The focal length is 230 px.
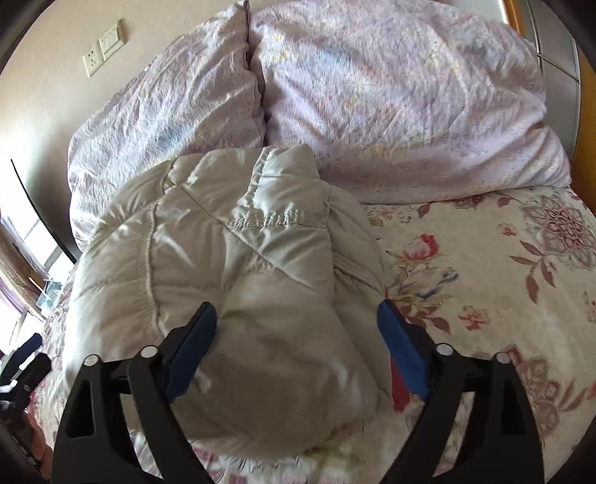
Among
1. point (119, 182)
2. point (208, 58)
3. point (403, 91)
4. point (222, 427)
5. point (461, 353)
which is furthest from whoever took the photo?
point (119, 182)

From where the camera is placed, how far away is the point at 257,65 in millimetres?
255

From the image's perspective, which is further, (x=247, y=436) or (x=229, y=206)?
(x=229, y=206)

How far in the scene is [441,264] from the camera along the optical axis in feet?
0.597

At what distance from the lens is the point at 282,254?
0.415ft

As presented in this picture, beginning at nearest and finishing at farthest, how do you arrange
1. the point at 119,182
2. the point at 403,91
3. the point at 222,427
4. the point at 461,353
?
the point at 222,427 < the point at 461,353 < the point at 403,91 < the point at 119,182

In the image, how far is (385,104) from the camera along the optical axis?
223mm

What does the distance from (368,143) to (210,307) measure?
0.250 meters

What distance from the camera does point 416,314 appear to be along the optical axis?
0.514ft

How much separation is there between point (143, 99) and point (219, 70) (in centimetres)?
15.3

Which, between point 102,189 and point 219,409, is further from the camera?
point 102,189

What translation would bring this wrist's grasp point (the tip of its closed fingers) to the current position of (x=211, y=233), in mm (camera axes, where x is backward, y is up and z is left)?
(-15, 42, 57)

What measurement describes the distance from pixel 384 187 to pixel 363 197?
3.1 cm

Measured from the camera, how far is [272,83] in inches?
10.44

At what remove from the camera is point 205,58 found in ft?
0.790

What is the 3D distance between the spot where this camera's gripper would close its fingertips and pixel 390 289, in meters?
0.094

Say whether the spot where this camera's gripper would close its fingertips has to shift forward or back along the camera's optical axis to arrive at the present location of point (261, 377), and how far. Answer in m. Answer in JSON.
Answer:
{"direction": "back", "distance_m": 0.036}

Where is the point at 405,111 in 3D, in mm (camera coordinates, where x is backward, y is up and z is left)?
(-217, 153, -127)

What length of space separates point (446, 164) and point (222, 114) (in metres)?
0.301

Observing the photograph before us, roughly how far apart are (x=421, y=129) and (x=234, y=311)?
10.73 inches

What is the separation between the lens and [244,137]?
11.30 inches

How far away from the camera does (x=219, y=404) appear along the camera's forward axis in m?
0.083

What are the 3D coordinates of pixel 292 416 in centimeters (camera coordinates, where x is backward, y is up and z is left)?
(-8.8, -8.4, 0.2)

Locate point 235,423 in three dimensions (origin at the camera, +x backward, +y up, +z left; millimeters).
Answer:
(-82, -86, 29)

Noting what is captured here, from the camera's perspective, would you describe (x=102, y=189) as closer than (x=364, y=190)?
No

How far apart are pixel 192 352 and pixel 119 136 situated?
1.466 feet

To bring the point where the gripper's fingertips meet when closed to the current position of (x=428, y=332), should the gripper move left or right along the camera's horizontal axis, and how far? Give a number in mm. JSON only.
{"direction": "right", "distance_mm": 97}
